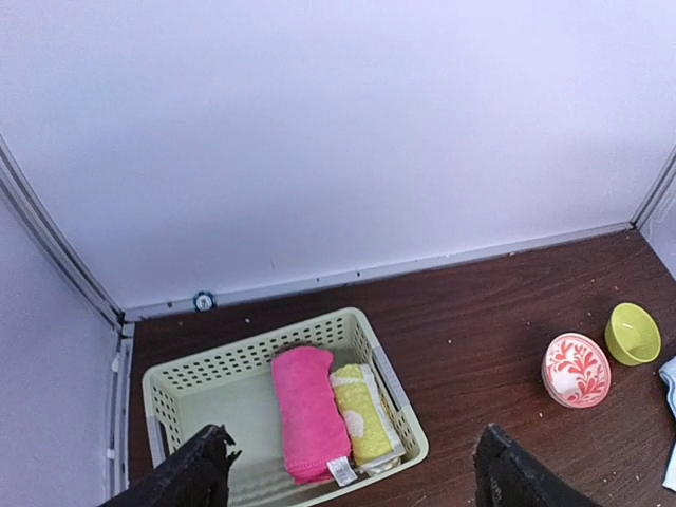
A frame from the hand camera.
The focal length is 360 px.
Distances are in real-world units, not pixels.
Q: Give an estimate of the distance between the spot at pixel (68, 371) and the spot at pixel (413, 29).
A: 0.634 m
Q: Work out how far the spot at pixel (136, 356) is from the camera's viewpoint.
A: 0.487 m
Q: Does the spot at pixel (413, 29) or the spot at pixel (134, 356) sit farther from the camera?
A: The spot at pixel (134, 356)
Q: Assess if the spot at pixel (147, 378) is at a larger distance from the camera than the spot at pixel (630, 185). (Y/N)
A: N
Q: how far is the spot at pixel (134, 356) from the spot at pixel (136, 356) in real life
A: 0.005 m
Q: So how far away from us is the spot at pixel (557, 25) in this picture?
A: 0.341 m
